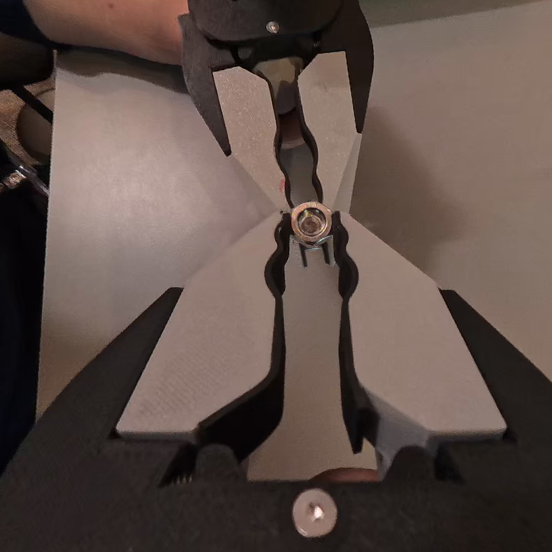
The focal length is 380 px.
Relative to the camera, pixel (88, 97) sits at a depth of three hundred twenty-three millimetres.
The distance from pixel (459, 72) to pixel (199, 128) is two hundred twenty-three millimetres.
From the lens, pixel (380, 486) is about fifty-four millimetres away.
From the viewpoint of this photo, pixel (345, 190) is one hundred seventy-six millimetres away.
Relative to the camera, pixel (459, 72) sits at a depth of two hundred ninety-five millimetres.
Along the camera's viewing axis, pixel (199, 128) is three hundred ten millimetres out.
Between pixel (79, 31) and pixel (133, 448), the one more in the foreground is pixel (133, 448).
Straight-line distance, pixel (380, 486) to pixel (88, 97): three hundred sixty-three millimetres.
